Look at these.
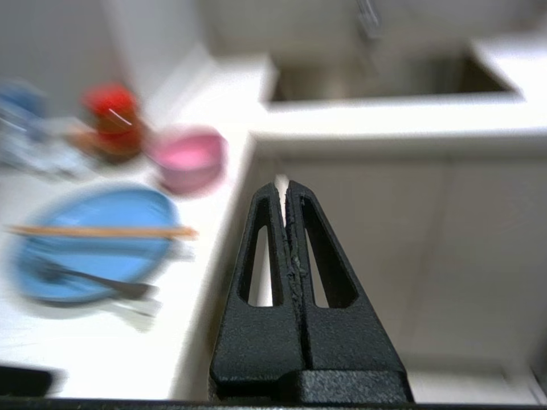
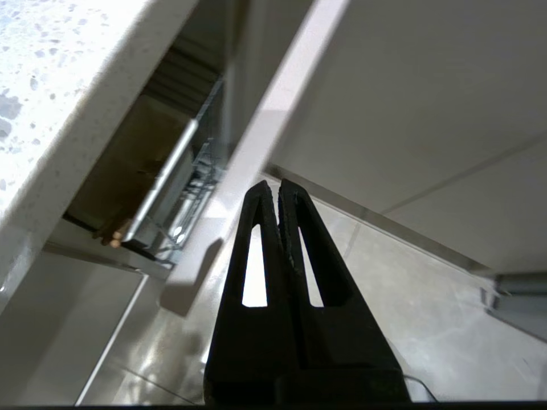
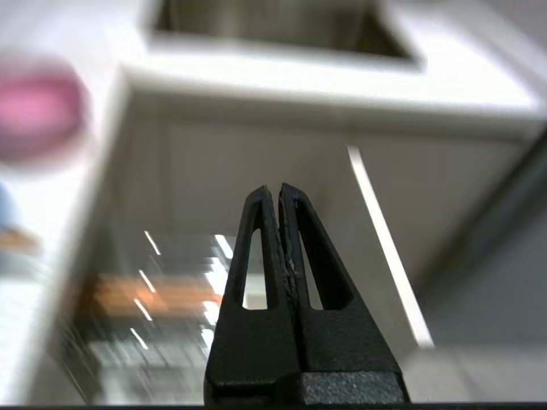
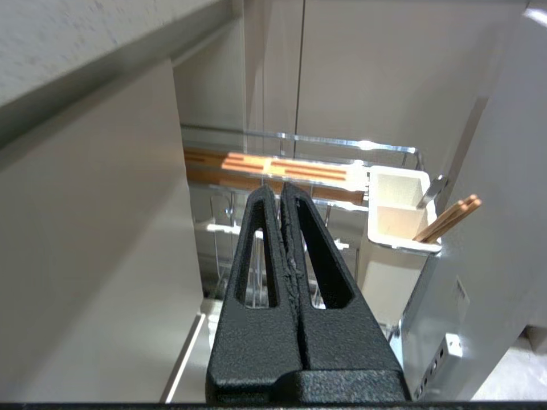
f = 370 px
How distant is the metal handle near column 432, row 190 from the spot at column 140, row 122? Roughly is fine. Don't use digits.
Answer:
three hundred ninety millimetres
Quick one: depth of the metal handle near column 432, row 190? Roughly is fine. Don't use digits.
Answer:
five hundred fifteen millimetres
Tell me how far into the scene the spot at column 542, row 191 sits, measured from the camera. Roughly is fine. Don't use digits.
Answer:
four hundred twenty millimetres
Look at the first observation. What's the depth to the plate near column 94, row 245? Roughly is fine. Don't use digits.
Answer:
four hundred seventy millimetres
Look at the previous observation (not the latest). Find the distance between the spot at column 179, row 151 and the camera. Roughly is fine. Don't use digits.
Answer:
six hundred fifty-five millimetres
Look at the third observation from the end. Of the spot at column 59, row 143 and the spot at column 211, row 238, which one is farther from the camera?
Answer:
the spot at column 211, row 238
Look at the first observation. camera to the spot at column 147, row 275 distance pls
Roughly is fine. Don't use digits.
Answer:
four hundred twenty-four millimetres
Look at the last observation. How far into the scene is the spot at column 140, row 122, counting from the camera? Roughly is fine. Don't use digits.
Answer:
three hundred millimetres
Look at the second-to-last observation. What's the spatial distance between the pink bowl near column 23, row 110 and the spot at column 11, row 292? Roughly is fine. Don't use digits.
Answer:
two hundred millimetres
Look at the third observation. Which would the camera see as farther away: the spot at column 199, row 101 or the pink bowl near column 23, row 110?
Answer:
the spot at column 199, row 101
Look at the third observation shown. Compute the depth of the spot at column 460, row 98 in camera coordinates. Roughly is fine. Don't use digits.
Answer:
six hundred twenty millimetres
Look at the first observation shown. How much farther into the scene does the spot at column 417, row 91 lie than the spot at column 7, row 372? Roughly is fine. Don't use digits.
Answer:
seven hundred ninety millimetres
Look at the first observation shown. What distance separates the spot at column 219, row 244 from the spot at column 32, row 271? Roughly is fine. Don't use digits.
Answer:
two hundred twenty-six millimetres
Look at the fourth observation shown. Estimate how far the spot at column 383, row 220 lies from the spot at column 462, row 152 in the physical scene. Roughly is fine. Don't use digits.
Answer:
three hundred five millimetres
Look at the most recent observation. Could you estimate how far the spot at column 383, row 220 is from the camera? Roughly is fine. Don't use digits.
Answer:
five hundred five millimetres
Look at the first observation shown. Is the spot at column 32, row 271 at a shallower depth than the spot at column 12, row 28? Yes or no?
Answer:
yes
